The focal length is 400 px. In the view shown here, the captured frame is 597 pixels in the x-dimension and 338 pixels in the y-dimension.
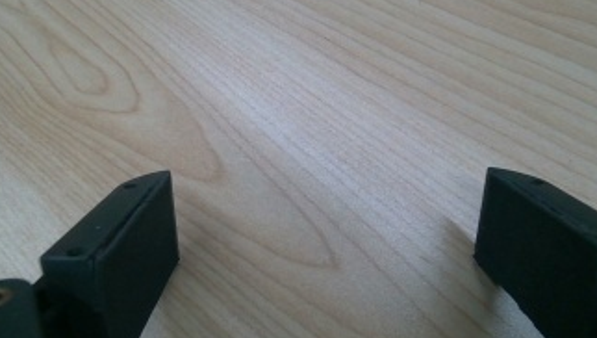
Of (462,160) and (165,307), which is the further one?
(462,160)

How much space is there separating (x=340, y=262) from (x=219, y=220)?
33mm

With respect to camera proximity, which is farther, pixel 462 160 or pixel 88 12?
pixel 88 12

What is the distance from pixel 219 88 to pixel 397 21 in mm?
68

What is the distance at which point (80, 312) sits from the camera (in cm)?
6.0

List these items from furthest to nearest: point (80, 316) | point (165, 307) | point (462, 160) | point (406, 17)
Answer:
point (406, 17), point (462, 160), point (165, 307), point (80, 316)

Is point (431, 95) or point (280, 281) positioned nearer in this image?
point (280, 281)

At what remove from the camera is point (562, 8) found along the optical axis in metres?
0.147

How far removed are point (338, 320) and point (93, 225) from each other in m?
0.058

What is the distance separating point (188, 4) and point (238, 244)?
0.094 metres

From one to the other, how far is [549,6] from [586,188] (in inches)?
2.96

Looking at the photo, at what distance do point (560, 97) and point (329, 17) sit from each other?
8.0 centimetres

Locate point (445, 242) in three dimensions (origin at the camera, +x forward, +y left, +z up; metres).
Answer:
(0.104, -0.038, -0.019)

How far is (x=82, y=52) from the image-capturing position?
0.443 feet

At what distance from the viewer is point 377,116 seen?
0.404 feet

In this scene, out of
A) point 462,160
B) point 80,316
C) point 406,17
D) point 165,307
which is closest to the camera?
point 80,316

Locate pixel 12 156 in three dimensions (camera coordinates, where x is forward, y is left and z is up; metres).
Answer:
(0.115, 0.083, 0.003)

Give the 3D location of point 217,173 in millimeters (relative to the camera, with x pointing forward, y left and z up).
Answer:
(113, 23, -1)

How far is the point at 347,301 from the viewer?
9.7 cm

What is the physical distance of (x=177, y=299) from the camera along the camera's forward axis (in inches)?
3.81

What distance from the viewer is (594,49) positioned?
0.138m

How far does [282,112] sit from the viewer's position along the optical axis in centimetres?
12.4

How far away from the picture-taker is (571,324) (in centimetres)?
6.4
